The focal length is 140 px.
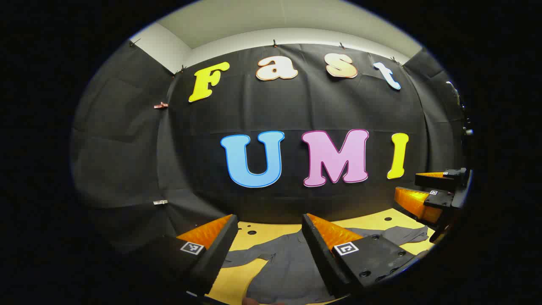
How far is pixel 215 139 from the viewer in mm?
704

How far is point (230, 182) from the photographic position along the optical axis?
2.393ft

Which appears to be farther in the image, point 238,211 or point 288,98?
point 238,211

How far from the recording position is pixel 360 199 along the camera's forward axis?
628 millimetres

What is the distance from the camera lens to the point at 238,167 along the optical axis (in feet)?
2.311

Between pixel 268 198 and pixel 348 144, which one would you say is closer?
pixel 348 144

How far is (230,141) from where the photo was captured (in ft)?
2.263

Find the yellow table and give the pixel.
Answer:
[237, 282]

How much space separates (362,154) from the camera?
1.959ft

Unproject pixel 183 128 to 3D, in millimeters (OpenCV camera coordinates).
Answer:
(-552, -194, 718)

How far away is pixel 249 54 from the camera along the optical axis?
0.666 m

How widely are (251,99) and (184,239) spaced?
2.410 feet

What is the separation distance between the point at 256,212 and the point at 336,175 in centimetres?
53.0

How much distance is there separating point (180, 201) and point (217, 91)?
0.823 m

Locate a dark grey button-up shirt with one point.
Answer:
[287,267]

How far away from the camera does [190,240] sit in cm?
7.5

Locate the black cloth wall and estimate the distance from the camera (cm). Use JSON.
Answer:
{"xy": [296, 110], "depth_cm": 64.9}

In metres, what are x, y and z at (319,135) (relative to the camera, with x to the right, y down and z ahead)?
(0.240, -0.113, 0.631)

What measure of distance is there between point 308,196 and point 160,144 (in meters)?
0.982
